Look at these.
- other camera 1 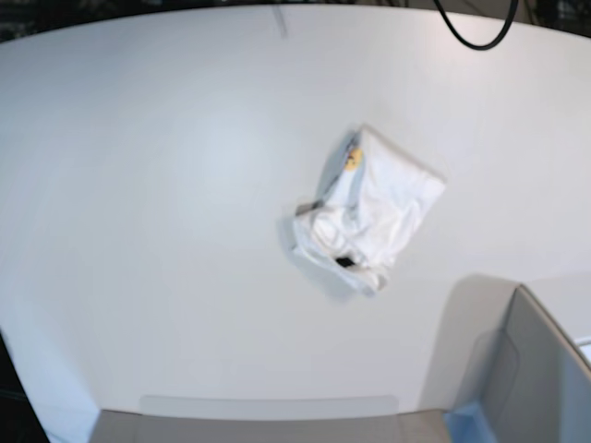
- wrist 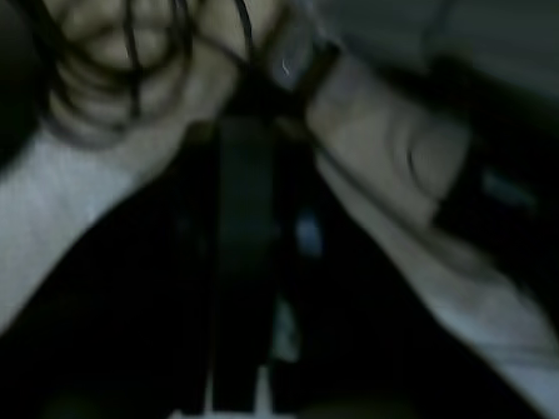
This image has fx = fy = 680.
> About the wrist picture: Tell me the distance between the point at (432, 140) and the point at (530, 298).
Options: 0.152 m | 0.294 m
0.294 m
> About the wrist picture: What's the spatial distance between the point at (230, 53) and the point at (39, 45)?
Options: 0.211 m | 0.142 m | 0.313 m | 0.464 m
0.211 m
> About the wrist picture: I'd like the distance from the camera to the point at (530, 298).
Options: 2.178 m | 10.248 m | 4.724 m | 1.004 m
1.004 m
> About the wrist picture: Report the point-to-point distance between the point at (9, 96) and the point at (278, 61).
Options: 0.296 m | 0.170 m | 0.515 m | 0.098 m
0.296 m
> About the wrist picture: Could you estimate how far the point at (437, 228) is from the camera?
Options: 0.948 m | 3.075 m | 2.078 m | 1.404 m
0.948 m
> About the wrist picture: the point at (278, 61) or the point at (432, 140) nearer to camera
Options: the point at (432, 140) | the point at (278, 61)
the point at (278, 61)
